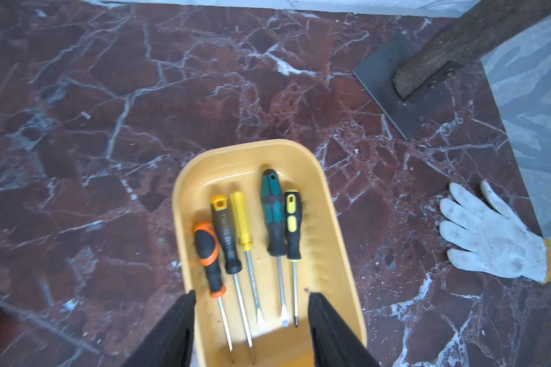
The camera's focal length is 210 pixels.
Q1. Imagine looking back at the camera from the far side of the scene. Would the orange-and-black screwdriver at (205, 236) be on your left or right compared to the white work glove at (477, 236)?
[a] left
[b] right
A1. b

Q2. If a tag for the gripper must sit beside it facing away from the orange-and-black screwdriver at (205, 236), should it go on the gripper's right or left side?
[a] right
[b] left
A2. a

Q3. If the picture were reflected across its vertical centre line, is the white work glove at (477, 236) then to the right or left of the teal-handled screwdriver at (271, 192)?
[a] left
[b] right
A3. a

